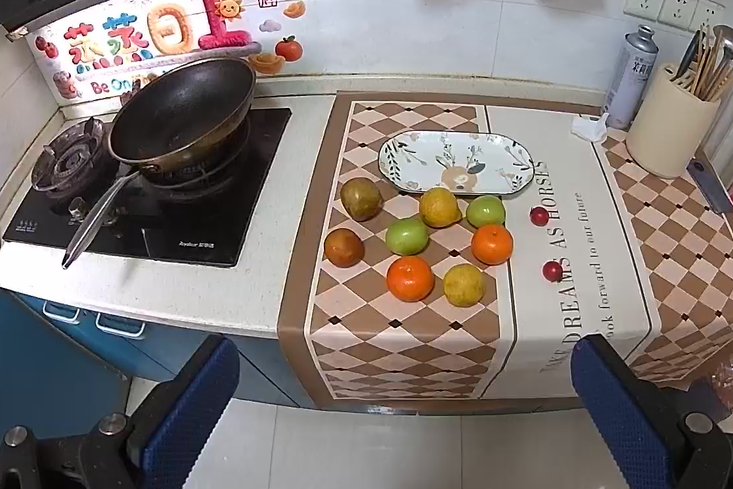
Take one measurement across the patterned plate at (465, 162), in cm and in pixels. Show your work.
Physical size ≈ 27.9 cm
Opposite edges: (379, 158), (532, 167)
Size in the image = sqrt((532 - 379)^2 + (167 - 158)^2) = 153 px
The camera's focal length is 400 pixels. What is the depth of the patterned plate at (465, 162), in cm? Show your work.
Depth = focal length * physical size / size in the image = 400 * 27.9 / 153 = 72.9 cm
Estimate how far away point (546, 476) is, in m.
1.02
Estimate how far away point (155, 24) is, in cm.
71.7
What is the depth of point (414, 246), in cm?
58.5
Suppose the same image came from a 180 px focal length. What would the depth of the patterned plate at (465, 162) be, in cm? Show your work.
Depth = focal length * physical size / size in the image = 180 * 27.9 / 153 = 32.8 cm
